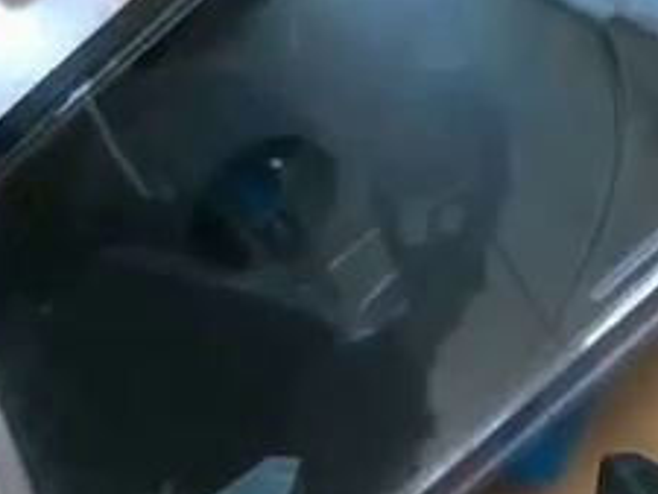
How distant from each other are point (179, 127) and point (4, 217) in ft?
0.153

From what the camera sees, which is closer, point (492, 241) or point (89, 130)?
point (492, 241)

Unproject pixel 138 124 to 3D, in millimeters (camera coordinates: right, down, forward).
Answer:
(-41, -26, 208)

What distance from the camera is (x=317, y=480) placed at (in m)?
0.135

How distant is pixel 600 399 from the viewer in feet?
0.424

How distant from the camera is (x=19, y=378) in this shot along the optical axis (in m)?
0.184

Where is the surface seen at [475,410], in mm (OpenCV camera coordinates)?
(20, 23, 128)

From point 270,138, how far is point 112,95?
0.172 ft

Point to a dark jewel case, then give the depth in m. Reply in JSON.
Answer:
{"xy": [334, 247], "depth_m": 0.160}

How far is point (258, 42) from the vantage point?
8.01 inches

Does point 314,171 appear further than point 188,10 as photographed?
No

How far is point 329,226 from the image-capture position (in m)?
0.163

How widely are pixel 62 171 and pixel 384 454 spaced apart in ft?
0.376

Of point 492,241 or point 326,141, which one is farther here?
point 326,141

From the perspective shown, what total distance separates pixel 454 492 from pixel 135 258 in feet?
0.283

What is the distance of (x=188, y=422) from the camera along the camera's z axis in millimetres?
155

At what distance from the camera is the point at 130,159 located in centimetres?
20.3

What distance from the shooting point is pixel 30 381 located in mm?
181
